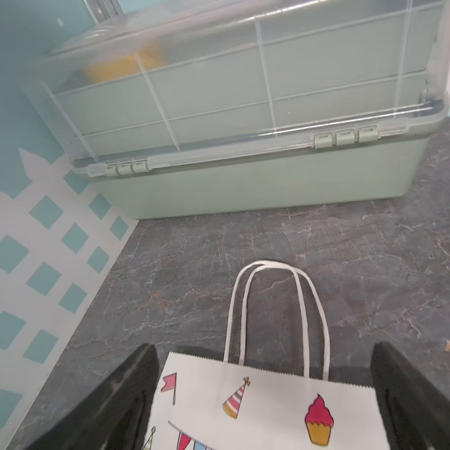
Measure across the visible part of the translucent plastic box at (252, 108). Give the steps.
Real span ≈ 40.8 cm
Opposite edges: (37, 108), (447, 108)
Apparent span = 447 − 37 = 410 px
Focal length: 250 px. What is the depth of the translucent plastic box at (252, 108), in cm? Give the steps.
Distance = focal length × real span / apparent span = 250 × 40.8 / 410 = 24.9 cm
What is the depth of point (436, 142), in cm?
36.2
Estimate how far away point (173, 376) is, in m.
0.226
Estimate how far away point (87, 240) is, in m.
0.370
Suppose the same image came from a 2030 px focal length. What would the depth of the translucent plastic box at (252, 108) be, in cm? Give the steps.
Distance = focal length × real span / apparent span = 2030 × 40.8 / 410 = 202.0 cm
